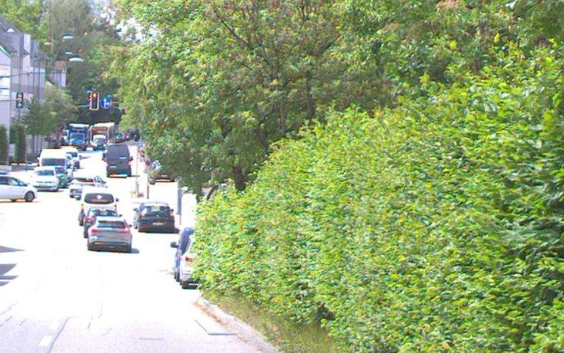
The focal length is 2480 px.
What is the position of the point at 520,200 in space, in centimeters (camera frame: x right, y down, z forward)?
(139, 14, 1451)

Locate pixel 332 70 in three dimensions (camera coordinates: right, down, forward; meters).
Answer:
(0.90, -1.86, 43.76)

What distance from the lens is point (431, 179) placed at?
1784 cm

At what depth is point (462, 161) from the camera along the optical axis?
1600 cm

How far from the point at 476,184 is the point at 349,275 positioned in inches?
339

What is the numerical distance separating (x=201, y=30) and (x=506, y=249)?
117 ft

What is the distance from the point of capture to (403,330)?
775 inches

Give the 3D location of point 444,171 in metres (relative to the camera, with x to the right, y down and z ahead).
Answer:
(1.11, -0.03, 17.08)

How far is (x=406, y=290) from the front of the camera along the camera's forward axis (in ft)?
61.2

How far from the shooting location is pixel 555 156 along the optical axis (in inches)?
547

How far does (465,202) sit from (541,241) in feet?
5.86

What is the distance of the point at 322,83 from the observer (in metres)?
42.2

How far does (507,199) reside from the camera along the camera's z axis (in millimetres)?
14549

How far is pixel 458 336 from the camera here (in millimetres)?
15622

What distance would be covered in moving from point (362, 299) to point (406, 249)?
454 centimetres

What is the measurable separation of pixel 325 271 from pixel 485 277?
45.8 feet

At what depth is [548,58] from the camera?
15.6 m
